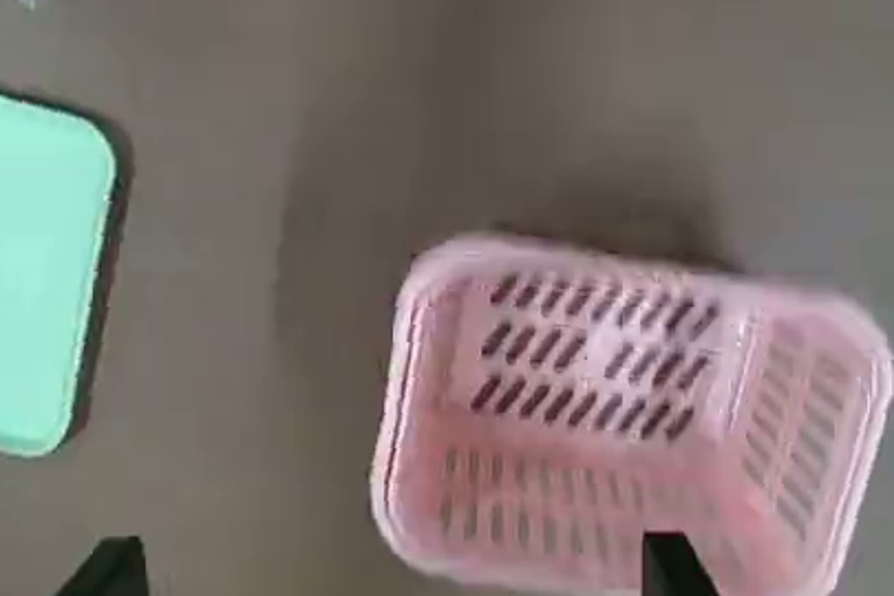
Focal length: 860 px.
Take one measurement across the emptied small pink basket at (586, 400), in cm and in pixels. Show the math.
Actual span ≈ 27.5 cm
Edge pixels: (386, 394), (870, 469)
Span in the image = √((870 - 386)² + (469 - 394)²) = 490 px
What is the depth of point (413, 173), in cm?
60.6
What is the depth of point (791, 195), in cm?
59.4
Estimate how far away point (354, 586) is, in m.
0.668
